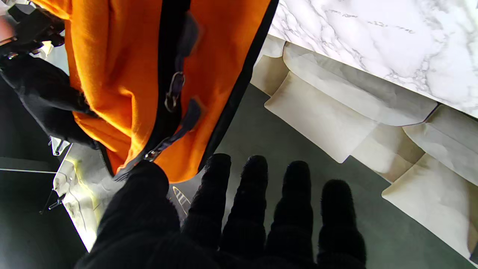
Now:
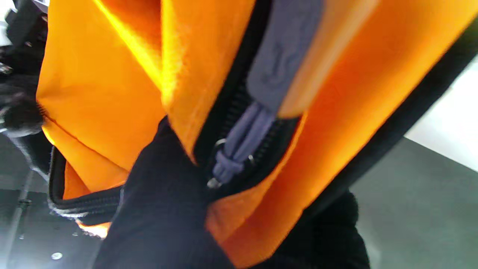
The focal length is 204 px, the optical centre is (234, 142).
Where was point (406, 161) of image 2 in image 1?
[285, 141]
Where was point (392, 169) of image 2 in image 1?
[276, 146]
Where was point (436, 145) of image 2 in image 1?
[304, 131]
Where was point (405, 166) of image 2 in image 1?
[284, 144]
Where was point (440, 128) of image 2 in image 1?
[309, 118]
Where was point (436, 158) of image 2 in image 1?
[303, 140]
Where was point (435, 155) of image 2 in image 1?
[303, 138]
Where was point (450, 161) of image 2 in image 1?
[310, 143]
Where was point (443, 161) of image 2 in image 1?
[307, 142]
